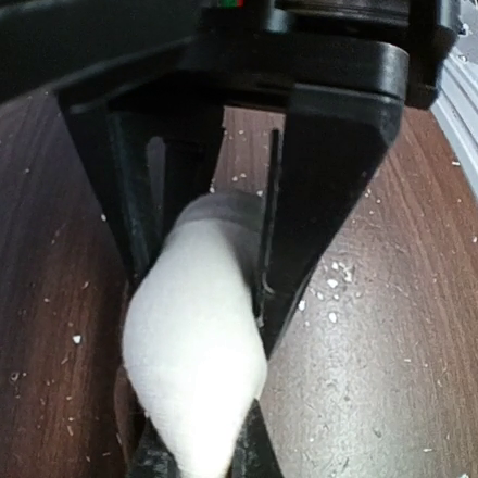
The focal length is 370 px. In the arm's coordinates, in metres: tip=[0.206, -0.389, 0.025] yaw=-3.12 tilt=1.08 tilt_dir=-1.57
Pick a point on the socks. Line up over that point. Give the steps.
Socks: pixel (193, 348)
Going straight down, the gripper lands at: (204, 414)
Gap right in the image ≈ -0.003 m
Gap up in the image ≈ 0.011 m
Image right, in the arm's axes = (cos(yaw), sin(yaw)) = (cos(-3.12), sin(-3.12)) = (-1.000, -0.022)
Image up, in the arm's axes = (-sin(yaw), cos(yaw)) = (0.022, -1.000)
Move = gap right × image right + gap up × image up = -0.003 × (-1.000, -0.022) + 0.011 × (0.022, -1.000) = (0.003, -0.011) m
Target = tip + move = (0.206, -0.389) + (0.003, -0.011) = (0.209, -0.400) m
Length of the move = √(0.003² + (-0.011)²) = 0.011 m
Already lined up (within 0.02 m)? 0.011 < 0.02, so yes
